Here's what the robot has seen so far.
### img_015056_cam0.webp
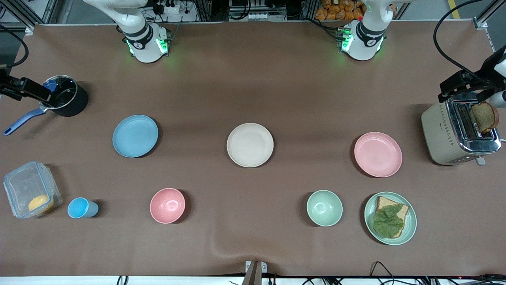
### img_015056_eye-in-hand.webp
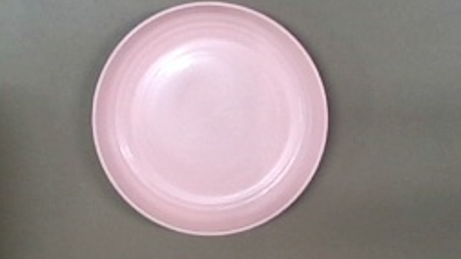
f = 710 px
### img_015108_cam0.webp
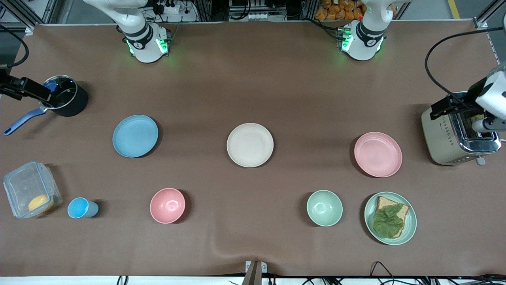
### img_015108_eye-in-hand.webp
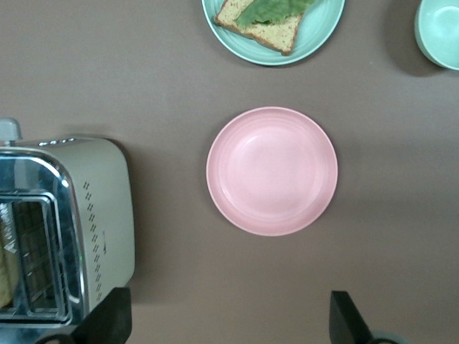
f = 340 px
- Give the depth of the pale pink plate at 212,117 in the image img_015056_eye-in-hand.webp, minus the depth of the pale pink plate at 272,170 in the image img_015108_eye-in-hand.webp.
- 8.4 cm.
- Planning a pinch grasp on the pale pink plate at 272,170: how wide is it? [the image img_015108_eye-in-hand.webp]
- Roughly 20.1 cm.
